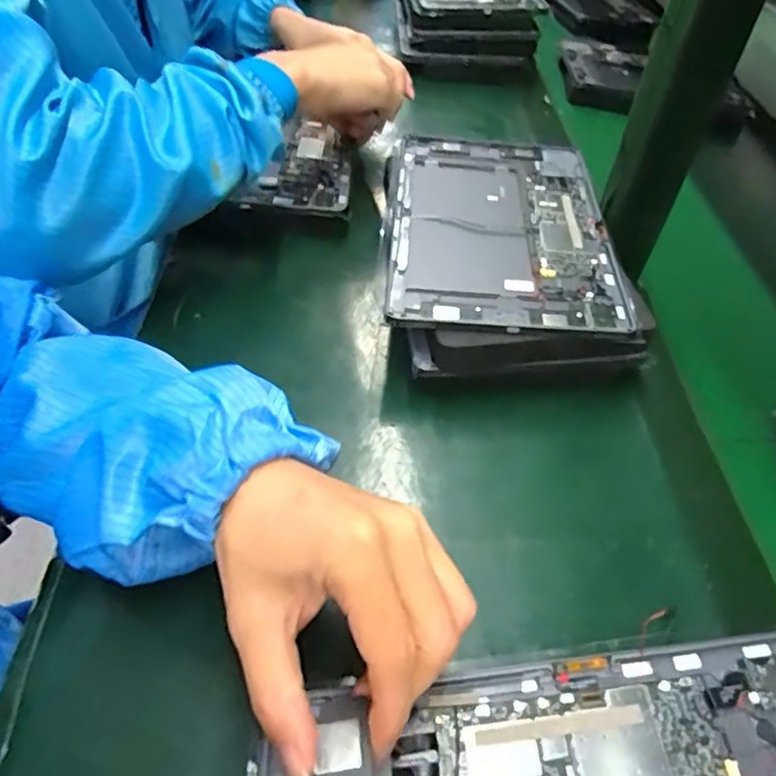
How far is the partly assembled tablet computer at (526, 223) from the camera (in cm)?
47.4
